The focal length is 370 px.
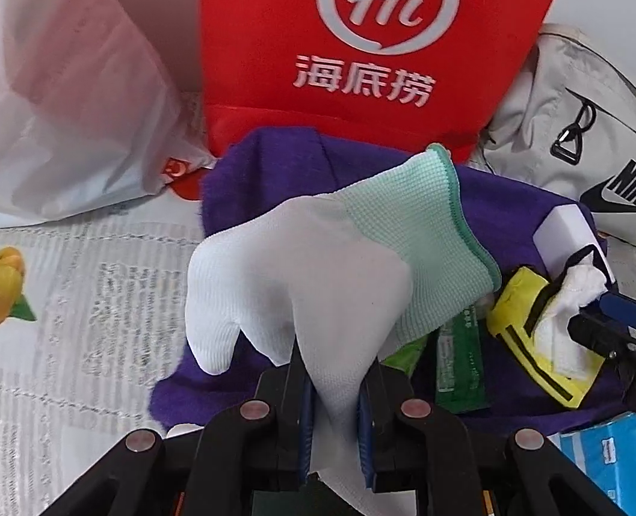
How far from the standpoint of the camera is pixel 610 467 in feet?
0.52

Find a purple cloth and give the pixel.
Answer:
(272, 175)

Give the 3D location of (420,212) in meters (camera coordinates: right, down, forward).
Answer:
(0.040, -0.017, 0.138)

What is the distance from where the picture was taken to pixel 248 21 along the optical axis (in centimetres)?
19.1

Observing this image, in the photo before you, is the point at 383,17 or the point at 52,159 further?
the point at 383,17

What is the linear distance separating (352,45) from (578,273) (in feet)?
0.74

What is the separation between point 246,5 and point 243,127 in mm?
102

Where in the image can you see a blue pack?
[621, 476]

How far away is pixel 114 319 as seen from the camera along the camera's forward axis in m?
0.21

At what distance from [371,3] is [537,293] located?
9.09 inches

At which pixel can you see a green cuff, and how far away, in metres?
(430, 247), 0.137 metres

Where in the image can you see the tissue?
(573, 314)

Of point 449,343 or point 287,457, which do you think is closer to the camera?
point 287,457

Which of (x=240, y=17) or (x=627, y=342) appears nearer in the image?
(x=627, y=342)

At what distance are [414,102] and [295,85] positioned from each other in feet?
0.29

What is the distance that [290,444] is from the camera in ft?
0.24

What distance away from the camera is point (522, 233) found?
305mm

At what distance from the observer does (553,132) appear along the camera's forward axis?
27.8 cm

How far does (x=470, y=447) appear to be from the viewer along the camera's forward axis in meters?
0.07

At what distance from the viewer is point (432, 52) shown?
8.21 inches

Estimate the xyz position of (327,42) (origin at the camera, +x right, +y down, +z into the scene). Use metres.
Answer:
(0.005, -0.136, 0.205)
